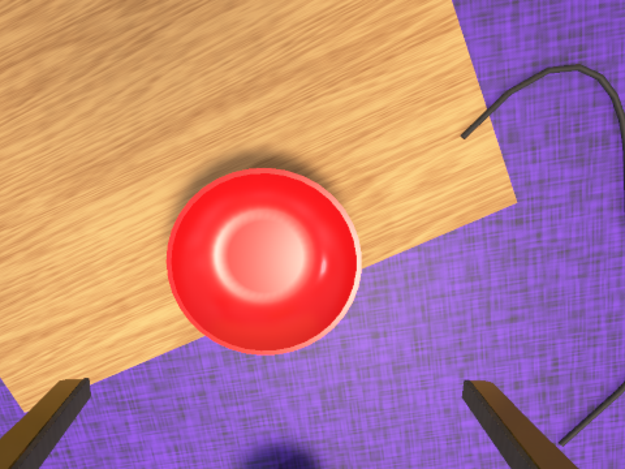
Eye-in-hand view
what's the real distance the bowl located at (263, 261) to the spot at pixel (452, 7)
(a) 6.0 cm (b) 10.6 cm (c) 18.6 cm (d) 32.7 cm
(c) 18.6 cm
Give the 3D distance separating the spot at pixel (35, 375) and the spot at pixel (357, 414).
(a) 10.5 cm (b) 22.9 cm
(b) 22.9 cm
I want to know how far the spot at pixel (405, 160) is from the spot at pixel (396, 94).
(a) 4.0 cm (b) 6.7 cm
(a) 4.0 cm
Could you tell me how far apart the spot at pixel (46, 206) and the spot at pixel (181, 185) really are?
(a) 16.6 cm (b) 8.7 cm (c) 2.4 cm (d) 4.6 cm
(b) 8.7 cm
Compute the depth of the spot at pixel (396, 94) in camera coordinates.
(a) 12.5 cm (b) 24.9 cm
(b) 24.9 cm
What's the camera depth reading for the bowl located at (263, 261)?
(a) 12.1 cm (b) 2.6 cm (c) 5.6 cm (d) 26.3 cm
(d) 26.3 cm
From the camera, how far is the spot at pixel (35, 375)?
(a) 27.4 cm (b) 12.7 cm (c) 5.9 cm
(a) 27.4 cm
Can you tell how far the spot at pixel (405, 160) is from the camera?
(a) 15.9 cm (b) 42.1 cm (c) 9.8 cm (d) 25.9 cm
(d) 25.9 cm
